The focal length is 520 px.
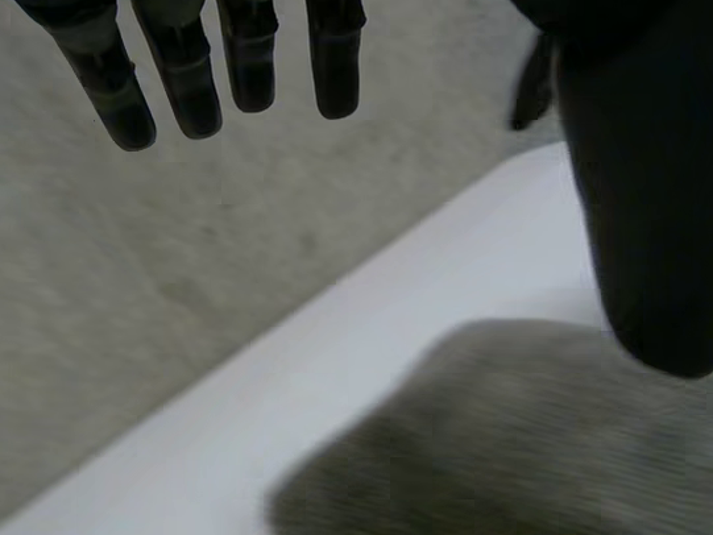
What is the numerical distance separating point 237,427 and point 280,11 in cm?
55.3

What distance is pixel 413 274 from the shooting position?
0.635 m

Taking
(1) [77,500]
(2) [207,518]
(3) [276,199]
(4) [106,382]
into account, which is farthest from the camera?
(3) [276,199]

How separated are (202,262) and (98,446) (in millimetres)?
239

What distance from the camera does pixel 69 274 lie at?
0.564 m

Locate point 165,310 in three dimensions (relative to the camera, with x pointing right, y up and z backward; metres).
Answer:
(-0.230, -0.052, -0.617)

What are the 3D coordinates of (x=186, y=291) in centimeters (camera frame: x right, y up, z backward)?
(-20.9, -3.0, -63.1)

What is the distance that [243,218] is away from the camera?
2.204 ft

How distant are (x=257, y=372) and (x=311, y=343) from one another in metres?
0.068

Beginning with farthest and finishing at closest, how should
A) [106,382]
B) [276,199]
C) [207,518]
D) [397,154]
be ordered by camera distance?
[397,154], [276,199], [106,382], [207,518]

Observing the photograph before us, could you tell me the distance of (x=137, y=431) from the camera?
578 millimetres

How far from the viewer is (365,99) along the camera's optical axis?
2.549 feet

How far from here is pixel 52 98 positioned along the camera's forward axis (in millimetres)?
561

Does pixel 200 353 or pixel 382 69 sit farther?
pixel 382 69

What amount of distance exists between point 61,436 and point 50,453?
0.78 inches

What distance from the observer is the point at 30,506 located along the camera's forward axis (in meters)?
0.530

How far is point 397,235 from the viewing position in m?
0.797

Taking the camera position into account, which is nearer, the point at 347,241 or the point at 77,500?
the point at 77,500

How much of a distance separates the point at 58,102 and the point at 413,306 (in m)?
0.449

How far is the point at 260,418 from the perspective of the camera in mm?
467

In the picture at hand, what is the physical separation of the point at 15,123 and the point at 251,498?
0.465 metres

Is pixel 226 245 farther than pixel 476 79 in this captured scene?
No

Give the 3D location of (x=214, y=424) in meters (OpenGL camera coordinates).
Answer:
(-0.139, -0.154, -0.501)
